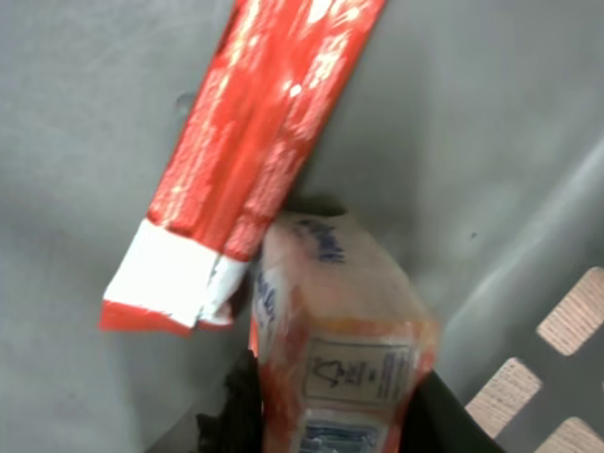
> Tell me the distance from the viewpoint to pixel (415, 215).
roughly 11.8 cm
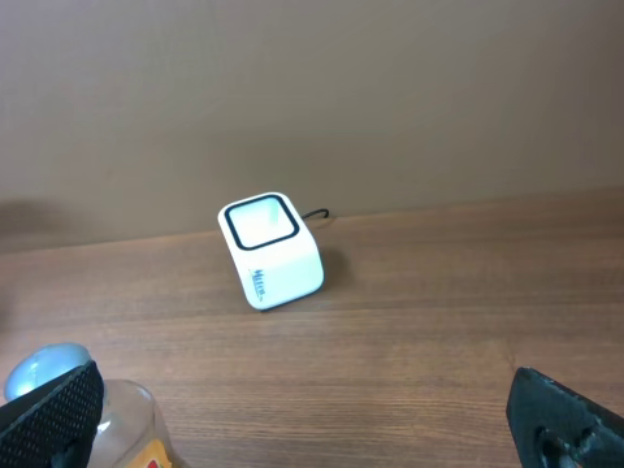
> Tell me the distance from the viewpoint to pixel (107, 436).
roughly 18.7 cm
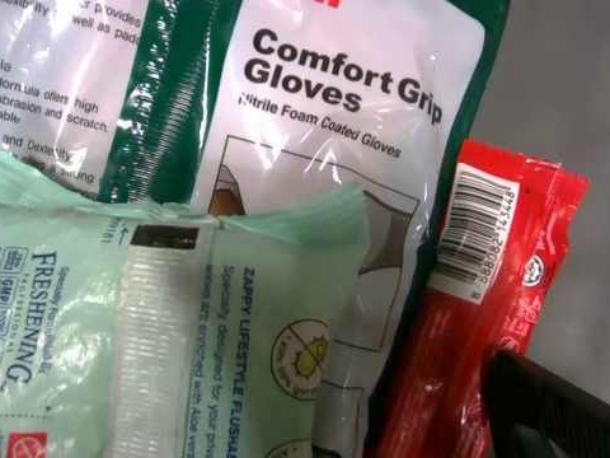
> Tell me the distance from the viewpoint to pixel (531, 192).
roughly 9.5 cm
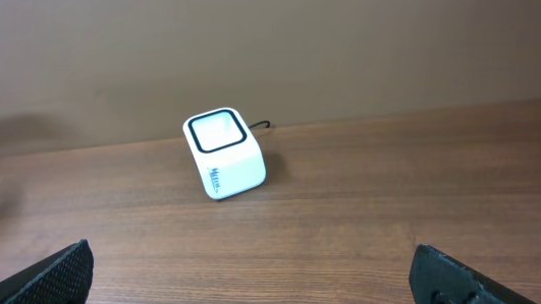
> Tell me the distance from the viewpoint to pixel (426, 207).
roughly 37.7 cm
